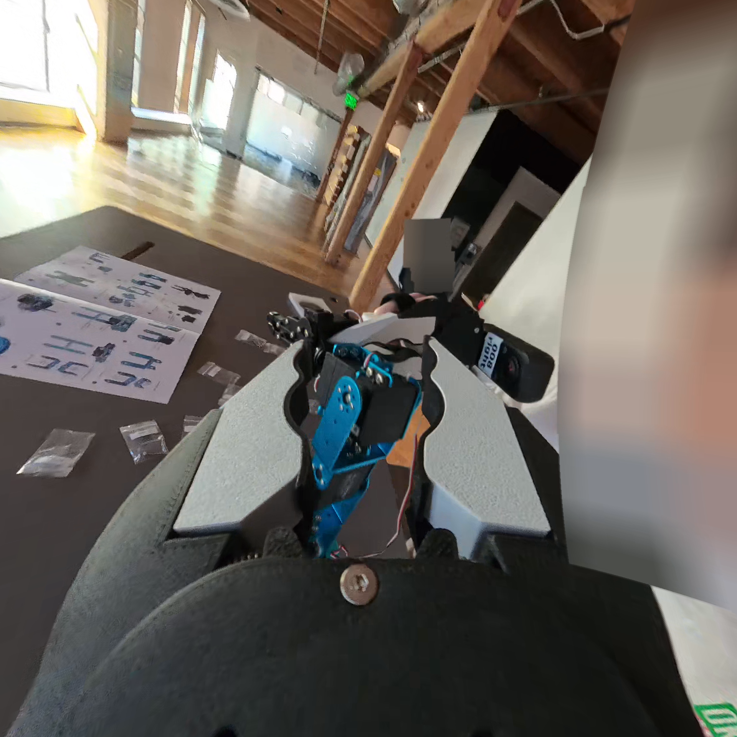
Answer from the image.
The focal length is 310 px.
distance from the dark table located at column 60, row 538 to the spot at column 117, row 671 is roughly 38 centimetres
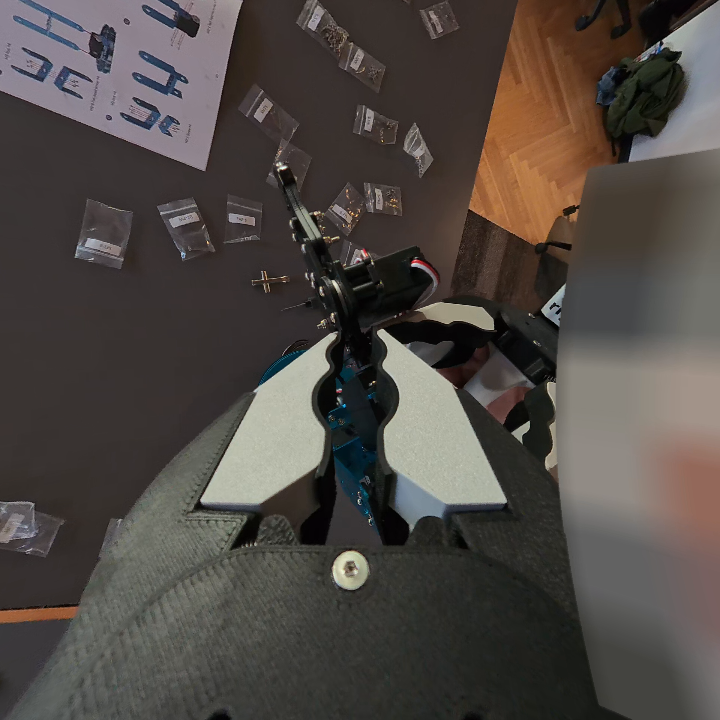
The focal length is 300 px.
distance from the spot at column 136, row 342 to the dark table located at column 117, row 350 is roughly 2 centimetres
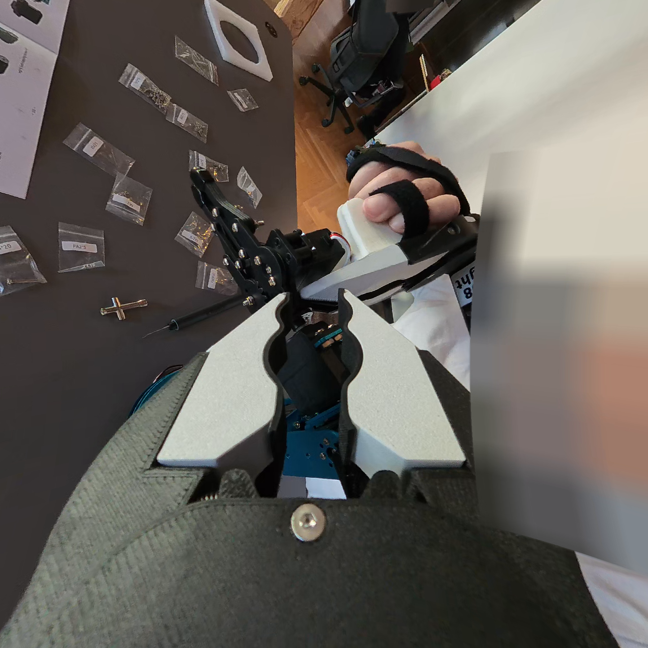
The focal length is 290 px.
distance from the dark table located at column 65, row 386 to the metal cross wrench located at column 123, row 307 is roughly 10 centimetres
